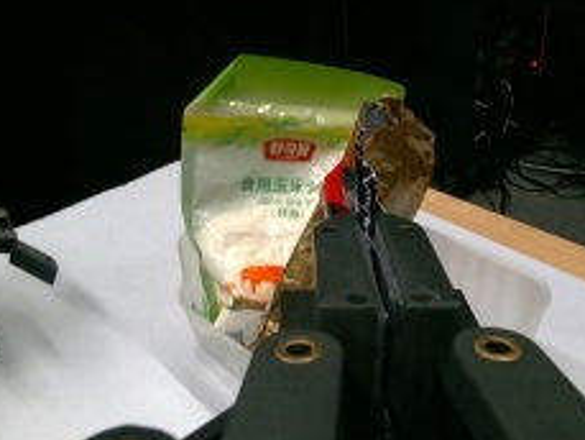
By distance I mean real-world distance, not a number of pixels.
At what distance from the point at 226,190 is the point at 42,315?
21.7 centimetres

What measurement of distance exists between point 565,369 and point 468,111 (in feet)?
4.607

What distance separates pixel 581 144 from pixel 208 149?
1.881 m

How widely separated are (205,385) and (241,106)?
0.656 feet

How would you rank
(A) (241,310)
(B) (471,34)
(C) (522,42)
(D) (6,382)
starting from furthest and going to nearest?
1. (C) (522,42)
2. (B) (471,34)
3. (D) (6,382)
4. (A) (241,310)

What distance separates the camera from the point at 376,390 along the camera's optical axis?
0.079 m

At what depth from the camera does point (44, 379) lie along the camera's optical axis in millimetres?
426

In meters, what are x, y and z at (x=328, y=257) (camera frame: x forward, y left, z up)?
(0.091, -0.006, -0.006)

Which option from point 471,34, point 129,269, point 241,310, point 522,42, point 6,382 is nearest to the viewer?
point 241,310

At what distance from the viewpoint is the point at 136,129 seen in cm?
142.8

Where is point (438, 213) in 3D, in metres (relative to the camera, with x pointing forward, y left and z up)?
(0.593, -0.158, 0.007)

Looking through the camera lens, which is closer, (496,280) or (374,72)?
(496,280)

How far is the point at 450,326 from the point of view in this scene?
7.4 centimetres

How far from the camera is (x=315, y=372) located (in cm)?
6.5

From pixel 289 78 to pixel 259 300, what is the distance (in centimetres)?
15.6

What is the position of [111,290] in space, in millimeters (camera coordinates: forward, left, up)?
(510, 163, -63)

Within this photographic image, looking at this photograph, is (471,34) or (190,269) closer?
(190,269)

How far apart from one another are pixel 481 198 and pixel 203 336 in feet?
5.192

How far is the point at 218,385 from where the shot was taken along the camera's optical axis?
0.404 metres

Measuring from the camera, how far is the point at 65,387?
417 millimetres

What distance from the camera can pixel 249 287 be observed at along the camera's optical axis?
393 millimetres

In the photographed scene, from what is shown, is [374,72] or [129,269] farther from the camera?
[374,72]

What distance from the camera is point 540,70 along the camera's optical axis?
1974mm
